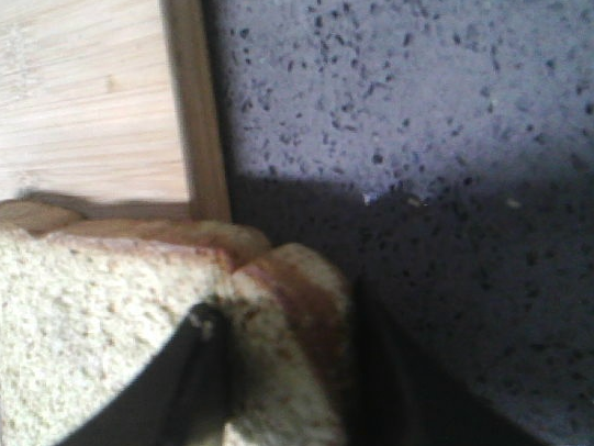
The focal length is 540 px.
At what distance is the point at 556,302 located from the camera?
4.61 inches

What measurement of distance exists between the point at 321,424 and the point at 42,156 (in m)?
0.12

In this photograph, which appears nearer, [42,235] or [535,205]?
[535,205]

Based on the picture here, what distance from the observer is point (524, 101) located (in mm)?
112

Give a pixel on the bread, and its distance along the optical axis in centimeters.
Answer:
(92, 315), 14.5 centimeters

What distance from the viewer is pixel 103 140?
15.2 centimetres

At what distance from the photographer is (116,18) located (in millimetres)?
139

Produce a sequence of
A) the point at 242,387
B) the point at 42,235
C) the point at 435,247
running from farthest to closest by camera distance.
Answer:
the point at 42,235
the point at 435,247
the point at 242,387

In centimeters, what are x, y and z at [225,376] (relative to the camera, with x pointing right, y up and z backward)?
(-1.2, -2.5, -8.9)

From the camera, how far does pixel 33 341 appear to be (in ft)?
0.53

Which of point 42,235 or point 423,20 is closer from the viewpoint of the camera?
point 423,20

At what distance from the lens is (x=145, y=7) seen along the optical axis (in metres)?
0.13

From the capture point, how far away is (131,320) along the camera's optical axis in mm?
137

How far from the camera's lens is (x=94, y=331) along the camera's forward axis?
0.15 meters

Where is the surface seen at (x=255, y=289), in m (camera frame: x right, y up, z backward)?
(-0.008, -0.013, -0.103)

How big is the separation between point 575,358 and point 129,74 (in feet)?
0.41

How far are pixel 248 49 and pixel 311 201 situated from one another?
0.04 m
